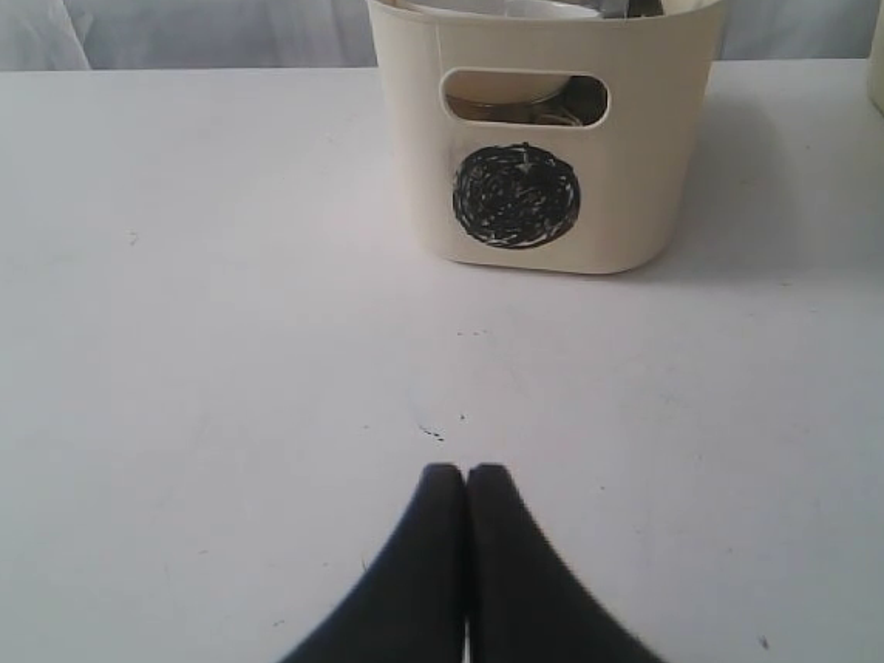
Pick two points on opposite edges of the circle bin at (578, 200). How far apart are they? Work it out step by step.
Actual size ≈ 15.1 cm
Opposite edges: (391, 126), (696, 126)
Size in pixels = 696 − 391 = 305 px
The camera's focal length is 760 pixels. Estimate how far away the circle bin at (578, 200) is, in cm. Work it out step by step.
Distance from the camera = focal length × actual size ÷ size in pixels = 760 × 15.1 ÷ 305 = 37.6 cm
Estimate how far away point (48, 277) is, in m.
0.446
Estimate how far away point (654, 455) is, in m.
0.319
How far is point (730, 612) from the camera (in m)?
0.263
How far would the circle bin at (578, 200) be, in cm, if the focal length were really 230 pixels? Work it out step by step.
Distance from the camera = focal length × actual size ÷ size in pixels = 230 × 15.1 ÷ 305 = 11.4 cm
